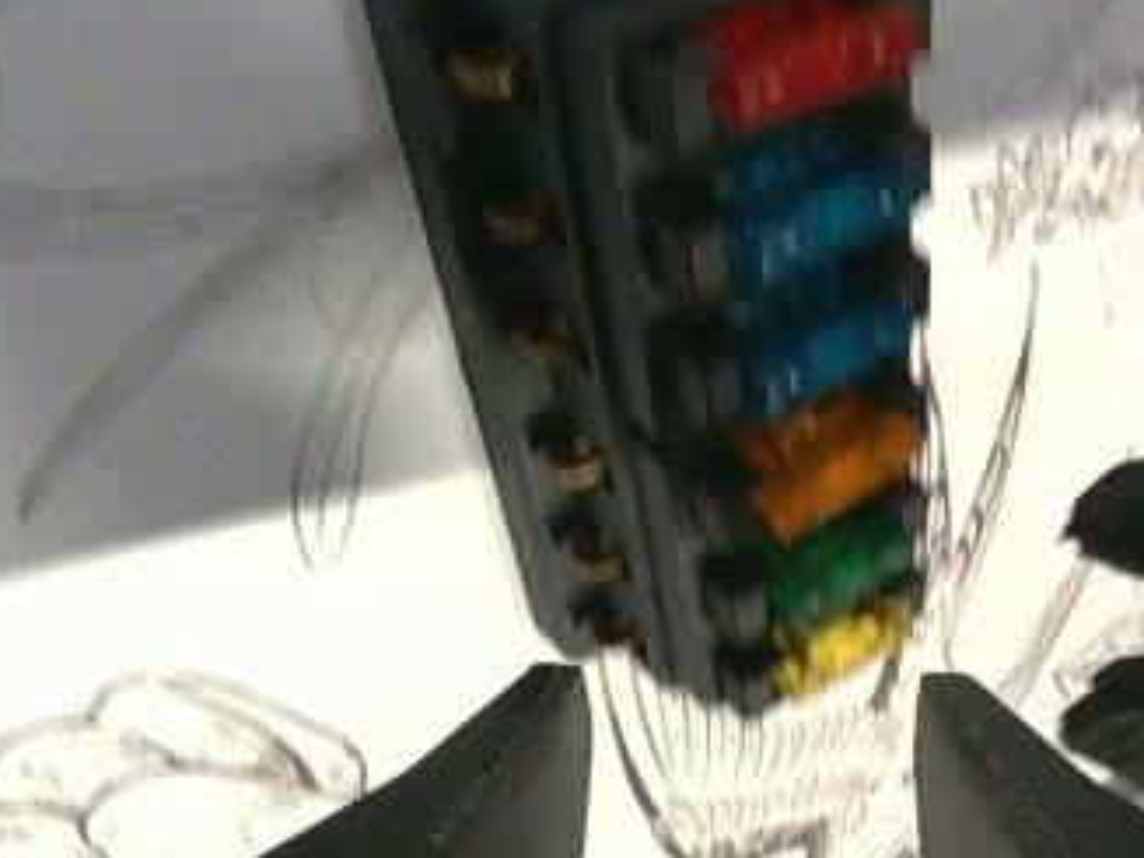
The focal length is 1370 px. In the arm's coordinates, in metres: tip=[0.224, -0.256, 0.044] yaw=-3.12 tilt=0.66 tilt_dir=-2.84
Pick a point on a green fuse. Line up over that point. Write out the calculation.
Green fuse: at (858, 551)
Where the gripper would land: (604, 588)
Gap right in the picture: about 0.024 m
Gap up in the picture: about 0.005 m
Picture right, in the arm's axes = (cos(yaw), sin(yaw)) = (cos(-3.12), sin(-3.12)) = (-1.000, -0.022)
Picture up, in the arm's axes = (-sin(yaw), cos(yaw)) = (0.022, -1.000)
Move = gap right * picture right + gap up * picture up = 0.024 * (-1.000, -0.022) + 0.005 * (0.022, -1.000) = (-0.024, -0.006) m
New position = tip + move = (0.224, -0.256) + (-0.024, -0.006) = (0.200, -0.262) m
Distance to move = sqrt((-0.024)^2 + (-0.006)^2) = 0.025 m
Already lined up (within 0.02 m)? 0.025 >= 0.02, so no
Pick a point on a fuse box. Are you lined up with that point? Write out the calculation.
Fuse box: at (648, 61)
Where the gripper would land: (604, 588)
Gap right in the picture: about 0.003 m
Gap up in the picture: about 0.067 m
Picture right, in the arm's axes = (cos(yaw), sin(yaw)) = (cos(-3.12), sin(-3.12)) = (-1.000, -0.022)
Picture up, in the arm's axes = (-sin(yaw), cos(yaw)) = (0.022, -1.000)
Move = gap right * picture right + gap up * picture up = 0.003 * (-1.000, -0.022) + 0.067 * (0.022, -1.000) = (-0.002, -0.067) m
New position = tip + move = (0.224, -0.256) + (-0.002, -0.067) = (0.222, -0.323) m
Distance to move = sqrt((-0.002)^2 + (-0.067)^2) = 0.067 m
Lined up (within 0.02 m)? 0.067 >= 0.02, so no
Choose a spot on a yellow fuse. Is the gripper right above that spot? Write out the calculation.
Yellow fuse: at (820, 656)
Where the gripper would land: (604, 588)
Gap right in the picture: about 0.019 m
Gap up in the picture: about -0.009 m
Picture right, in the arm's axes = (cos(yaw), sin(yaw)) = (cos(-3.12), sin(-3.12)) = (-1.000, -0.022)
Picture up, in the arm's axes = (-sin(yaw), cos(yaw)) = (0.022, -1.000)
Move = gap right * picture right + gap up * picture up = 0.019 * (-1.000, -0.022) + (-0.009) * (0.022, -1.000) = (-0.019, 0.009) m
New position = tip + move = (0.224, -0.256) + (-0.019, 0.009) = (0.205, -0.247) m
Distance to move = sqrt((-0.019)^2 + 0.009^2) = 0.021 m
Lined up (within 0.02 m)? 0.021 >= 0.02, so no
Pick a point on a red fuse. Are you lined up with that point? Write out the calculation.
Red fuse: at (806, 50)
Where the gripper would land: (604, 588)
Gap right in the picture: about 0.016 m
Gap up in the picture: about 0.066 m
Picture right, in the arm's axes = (cos(yaw), sin(yaw)) = (cos(-3.12), sin(-3.12)) = (-1.000, -0.022)
Picture up, in the arm's axes = (-sin(yaw), cos(yaw)) = (0.022, -1.000)
Move = gap right * picture right + gap up * picture up = 0.016 * (-1.000, -0.022) + 0.066 * (0.022, -1.000) = (-0.015, -0.066) m
New position = tip + move = (0.224, -0.256) + (-0.015, -0.066) = (0.209, -0.322) m
Distance to move = sqrt((-0.015)^2 + (-0.066)^2) = 0.068 m
Lined up (within 0.02 m)? 0.068 >= 0.02, so no
